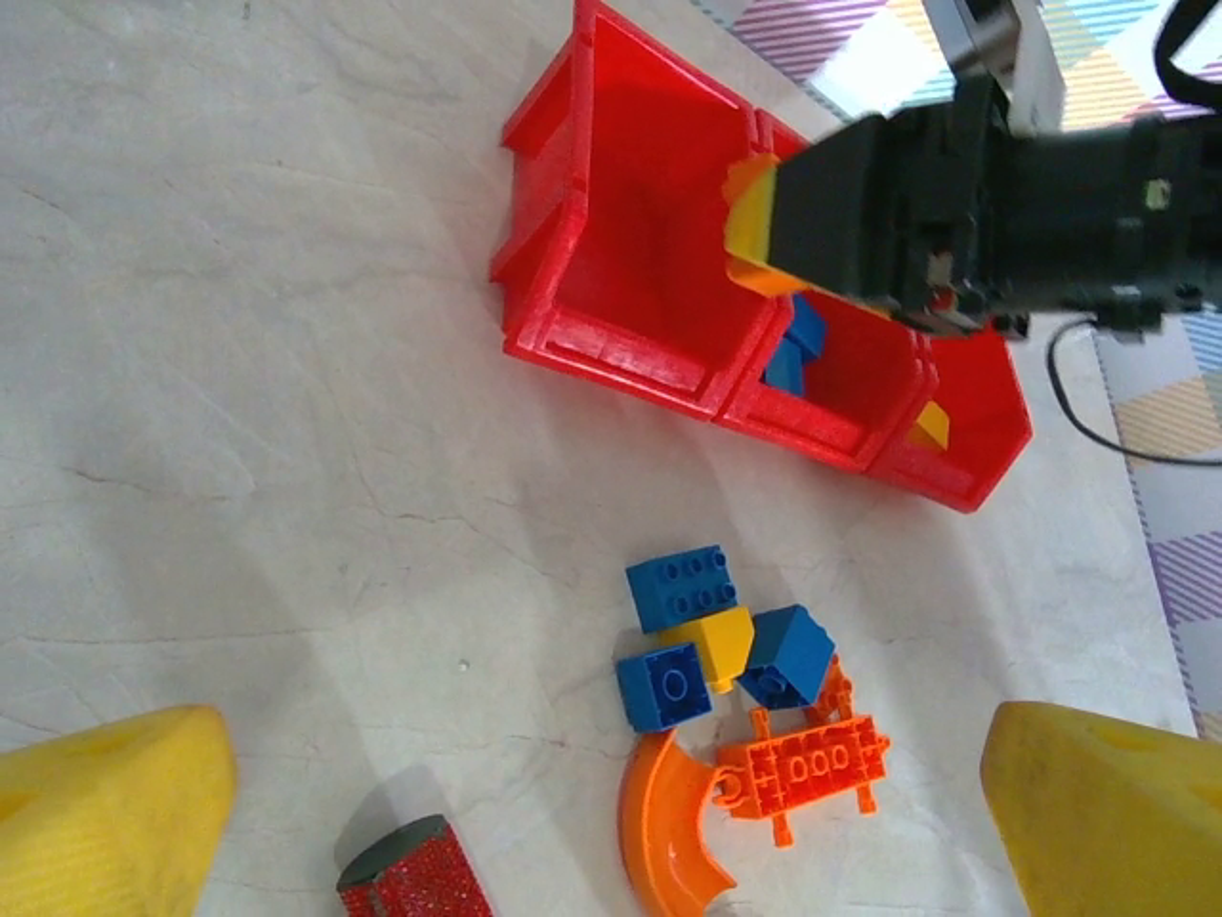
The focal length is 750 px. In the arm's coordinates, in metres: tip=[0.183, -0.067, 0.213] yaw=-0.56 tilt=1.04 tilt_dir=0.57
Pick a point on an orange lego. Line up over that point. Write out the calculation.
Orange lego: pixel (770, 778)
Going straight down, the gripper lands at: (238, 788)
Offset right in the picture ≈ 0.221 m
Offset up in the picture ≈ 0.007 m
Picture right, in the arm's axes = (cos(yaw), sin(yaw)) = (cos(-0.56), sin(-0.56)) = (0.847, -0.531)
Picture up, in the arm's axes = (-sin(yaw), cos(yaw)) = (0.531, 0.847)
Move = offset right × picture right + offset up × picture up = 0.221 × (0.847, -0.531) + 0.007 × (0.531, 0.847) = (0.191, -0.111) m
New position = tip + move = (0.183, -0.067) + (0.191, -0.111) = (0.374, -0.178) m
Distance to move = √(0.191² + (-0.111)²) = 0.221 m
Lined up before the move (within 0.02 m)? 0.221 ≥ 0.02, so no
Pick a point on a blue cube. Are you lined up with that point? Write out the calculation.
Blue cube: pixel (684, 587)
Going straight down, the gripper lands at: (238, 788)
Offset right in the picture ≈ 0.176 m
Offset up in the picture ≈ 0.089 m
Picture right, in the arm's axes = (cos(yaw), sin(yaw)) = (cos(-0.56), sin(-0.56)) = (0.847, -0.531)
Picture up, in the arm's axes = (-sin(yaw), cos(yaw)) = (0.531, 0.847)
Move = offset right × picture right + offset up × picture up = 0.176 × (0.847, -0.531) + 0.089 × (0.531, 0.847) = (0.196, -0.018) m
New position = tip + move = (0.183, -0.067) + (0.196, -0.018) = (0.379, -0.085) m
Distance to move = √(0.196² + (-0.018)²) = 0.197 m
Lined up (within 0.02 m)? 0.197 ≥ 0.02, so no
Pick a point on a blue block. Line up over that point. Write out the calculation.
Blue block: pixel (663, 688)
Going straight down, the gripper lands at: (238, 788)
Offset right in the picture ≈ 0.159 m
Offset up in the picture ≈ 0.042 m
Picture right, in the arm's axes = (cos(yaw), sin(yaw)) = (cos(-0.56), sin(-0.56)) = (0.847, -0.531)
Picture up, in the arm's axes = (-sin(yaw), cos(yaw)) = (0.531, 0.847)
Move = offset right × picture right + offset up × picture up = 0.159 × (0.847, -0.531) + 0.042 × (0.531, 0.847) = (0.157, -0.049) m
New position = tip + move = (0.183, -0.067) + (0.157, -0.049) = (0.340, -0.116) m
Distance to move = √(0.157² + (-0.049)²) = 0.164 m
Lined up before the move (within 0.02 m)? 0.164 ≥ 0.02, so no
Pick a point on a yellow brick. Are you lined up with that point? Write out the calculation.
Yellow brick: pixel (722, 635)
Going straight down, the gripper lands at: (238, 788)
Offset right in the picture ≈ 0.186 m
Offset up in the picture ≈ 0.066 m
Picture right, in the arm's axes = (cos(yaw), sin(yaw)) = (cos(-0.56), sin(-0.56)) = (0.847, -0.531)
Picture up, in the arm's axes = (-sin(yaw), cos(yaw)) = (0.531, 0.847)
Move = offset right × picture right + offset up × picture up = 0.186 × (0.847, -0.531) + 0.066 × (0.531, 0.847) = (0.193, -0.043) m
New position = tip + move = (0.183, -0.067) + (0.193, -0.043) = (0.376, -0.110) m
Distance to move = √(0.193² + (-0.043)²) = 0.198 m
Lined up (within 0.02 m)? 0.198 ≥ 0.02, so no
